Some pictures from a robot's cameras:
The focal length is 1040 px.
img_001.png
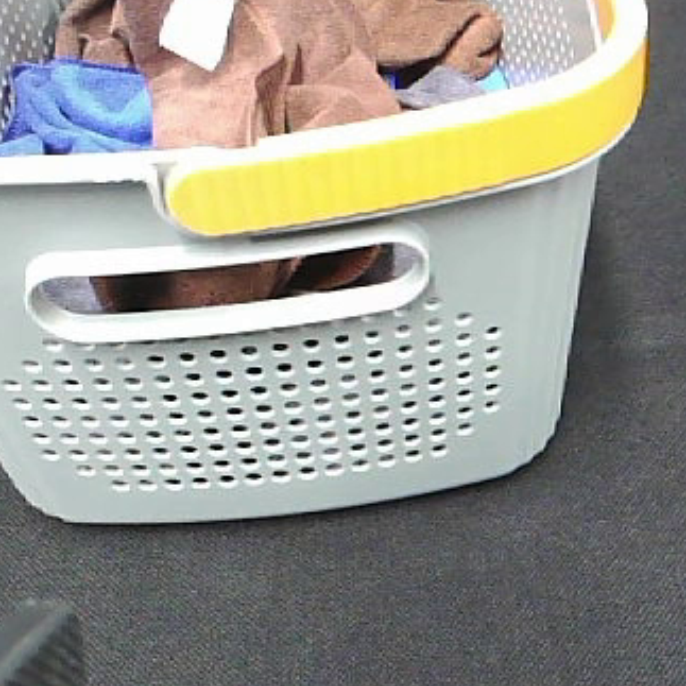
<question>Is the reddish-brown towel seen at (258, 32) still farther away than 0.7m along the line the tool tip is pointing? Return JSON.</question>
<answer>{"result": false}</answer>
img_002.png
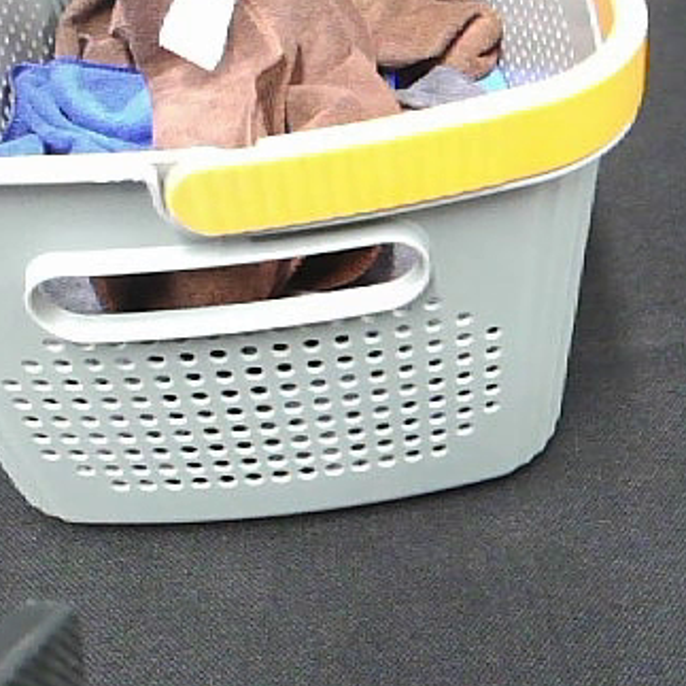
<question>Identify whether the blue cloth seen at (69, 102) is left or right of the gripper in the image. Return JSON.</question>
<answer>{"result": "left"}</answer>
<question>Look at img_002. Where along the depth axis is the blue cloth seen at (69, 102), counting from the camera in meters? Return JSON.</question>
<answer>{"result_m": 0.485}</answer>
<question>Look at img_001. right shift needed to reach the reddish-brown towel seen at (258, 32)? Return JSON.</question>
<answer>{"result": false}</answer>
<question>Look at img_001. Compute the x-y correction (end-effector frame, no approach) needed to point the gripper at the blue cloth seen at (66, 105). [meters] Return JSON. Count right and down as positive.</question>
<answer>{"right_m": -0.143, "down_m": -0.027}</answer>
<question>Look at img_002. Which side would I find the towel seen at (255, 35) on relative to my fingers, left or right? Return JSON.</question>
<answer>{"result": "left"}</answer>
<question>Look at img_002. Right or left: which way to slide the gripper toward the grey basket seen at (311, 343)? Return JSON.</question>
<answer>{"result": "left"}</answer>
